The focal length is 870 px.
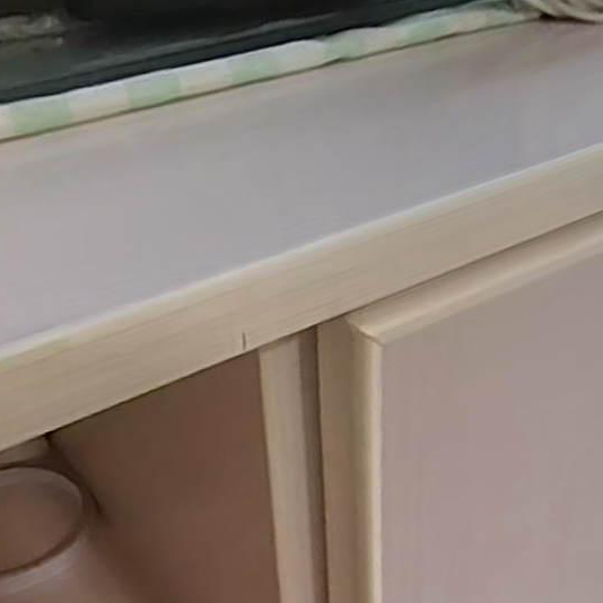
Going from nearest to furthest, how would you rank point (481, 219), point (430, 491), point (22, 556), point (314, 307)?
point (314, 307) → point (481, 219) → point (22, 556) → point (430, 491)

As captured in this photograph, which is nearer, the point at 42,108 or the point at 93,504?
the point at 42,108

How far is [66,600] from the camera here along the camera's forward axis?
392 mm

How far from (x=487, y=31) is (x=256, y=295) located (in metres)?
0.21

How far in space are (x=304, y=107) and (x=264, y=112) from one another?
1.8 cm

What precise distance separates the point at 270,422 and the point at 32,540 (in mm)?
242

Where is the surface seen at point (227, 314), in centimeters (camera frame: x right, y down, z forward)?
(-1.5, 0.3, 17.8)

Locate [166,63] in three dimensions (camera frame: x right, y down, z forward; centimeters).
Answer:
(-4.5, -7.8, 29.0)

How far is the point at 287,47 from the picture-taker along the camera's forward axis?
308 mm

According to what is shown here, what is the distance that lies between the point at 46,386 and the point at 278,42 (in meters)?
0.19

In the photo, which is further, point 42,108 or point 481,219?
point 42,108

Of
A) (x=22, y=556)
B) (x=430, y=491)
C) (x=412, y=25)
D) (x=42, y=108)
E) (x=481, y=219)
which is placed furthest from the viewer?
(x=430, y=491)

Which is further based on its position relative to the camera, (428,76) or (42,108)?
(428,76)

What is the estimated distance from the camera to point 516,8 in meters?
0.36

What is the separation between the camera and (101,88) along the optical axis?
272 mm

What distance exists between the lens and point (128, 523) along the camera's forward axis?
1.407 feet

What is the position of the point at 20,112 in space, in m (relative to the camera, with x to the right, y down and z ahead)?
(-0.083, -0.056, 0.259)

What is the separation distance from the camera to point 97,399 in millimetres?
168

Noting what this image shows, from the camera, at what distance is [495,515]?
0.68m

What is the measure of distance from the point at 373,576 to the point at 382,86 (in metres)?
0.19

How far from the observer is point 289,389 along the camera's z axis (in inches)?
8.77

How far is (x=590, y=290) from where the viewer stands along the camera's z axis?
0.56m

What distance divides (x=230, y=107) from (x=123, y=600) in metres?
0.23
